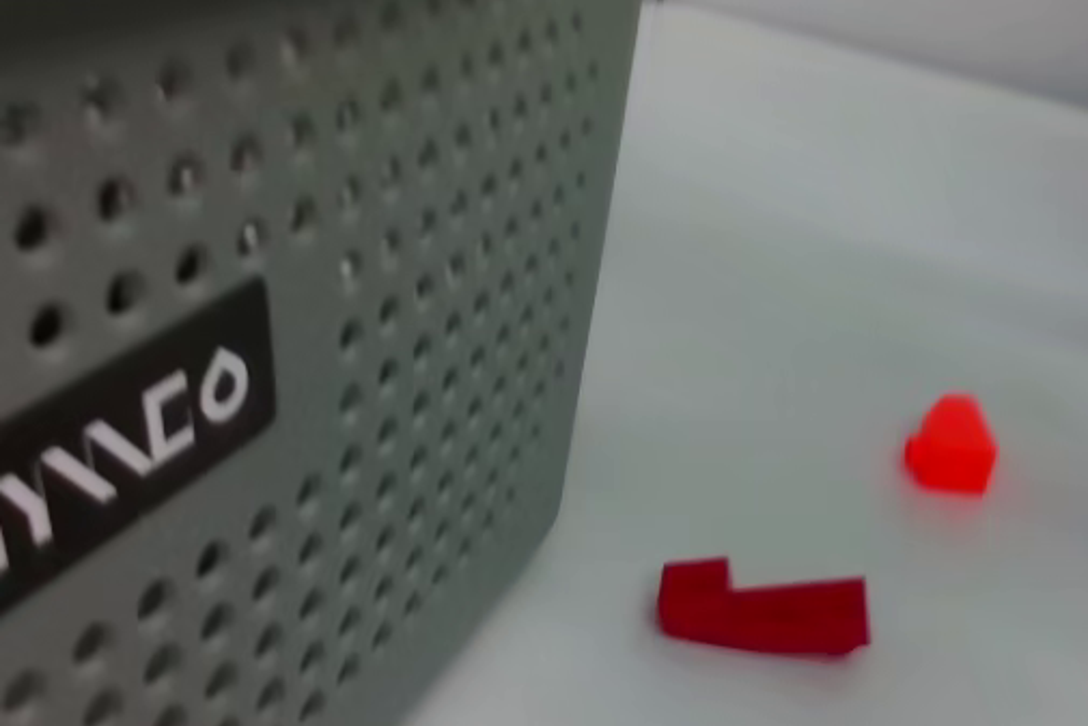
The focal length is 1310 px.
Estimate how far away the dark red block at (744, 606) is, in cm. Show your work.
True size ≈ 4.8 cm
Edge pixels: (660, 593), (867, 625)
Size in pixels = √((867 − 660)² + (625 − 593)²) = 209 px
Distance from the camera = focal length × true size / size in pixels = 1310 × 4.8 / 209 = 30.1 cm
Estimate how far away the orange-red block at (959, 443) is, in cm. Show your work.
True size ≈ 2.4 cm
Edge pixels: (911, 438), (996, 447)
Size in pixels = √((996 − 911)² + (447 − 438)²) = 85 px
Distance from the camera = focal length × true size / size in pixels = 1310 × 2.4 / 85 = 37.0 cm
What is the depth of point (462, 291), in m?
0.22
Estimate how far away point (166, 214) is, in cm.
14.3
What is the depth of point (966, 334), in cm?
47.2
